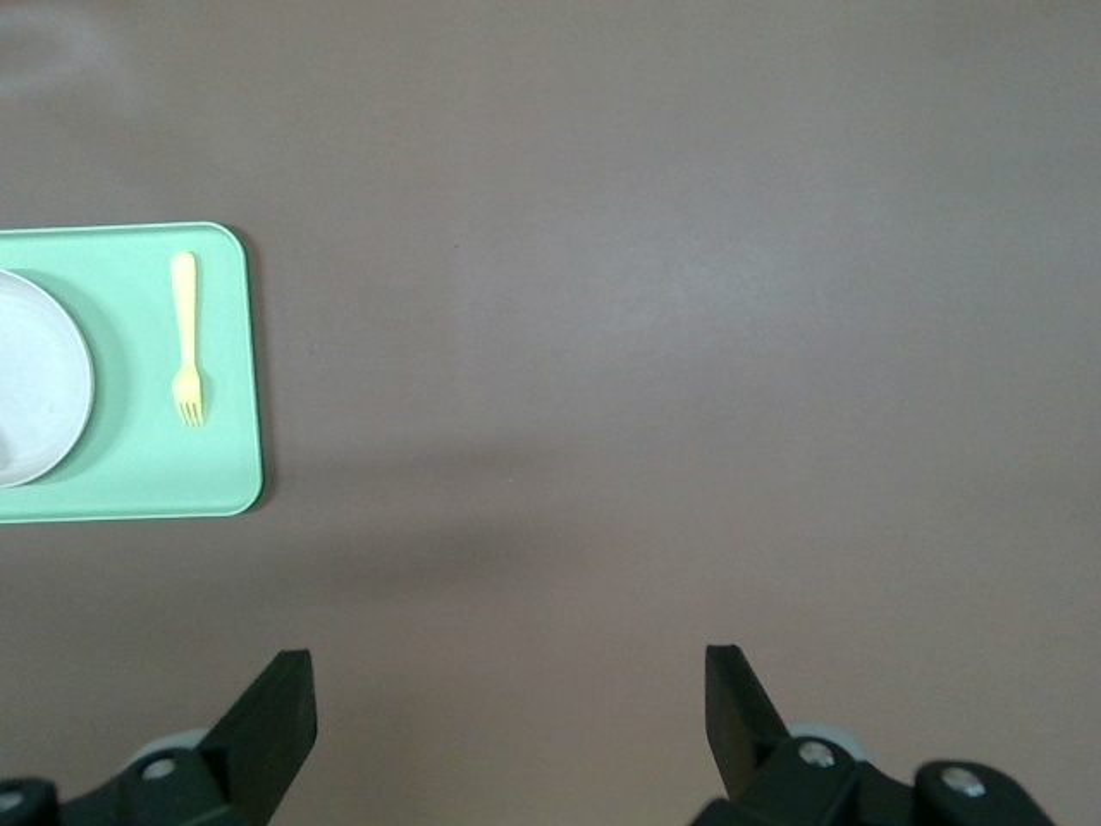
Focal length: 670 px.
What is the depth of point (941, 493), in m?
0.60
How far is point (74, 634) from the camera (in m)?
0.63
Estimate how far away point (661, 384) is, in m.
0.60
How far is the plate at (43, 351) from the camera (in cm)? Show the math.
Actual size: about 16.3 cm
Edge pixels: (46, 293), (46, 472)
Apparent size = 472 - 293 = 179 px
Distance from the camera = focal length * actual size / apparent size = 670 * 16.3 / 179 = 61.0 cm
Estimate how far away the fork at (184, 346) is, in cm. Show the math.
Actual size: about 15.6 cm
Edge pixels: (180, 251), (188, 425)
Apparent size = sqrt((188 - 180)^2 + (425 - 251)^2) = 174 px
Distance from the camera = focal length * actual size / apparent size = 670 * 15.6 / 174 = 60.1 cm
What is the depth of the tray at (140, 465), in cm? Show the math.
Actual size: about 26.6 cm
Edge pixels: (122, 226), (132, 517)
Apparent size = sqrt((132 - 122)^2 + (517 - 226)^2) = 291 px
Distance from the camera = focal length * actual size / apparent size = 670 * 26.6 / 291 = 61.2 cm
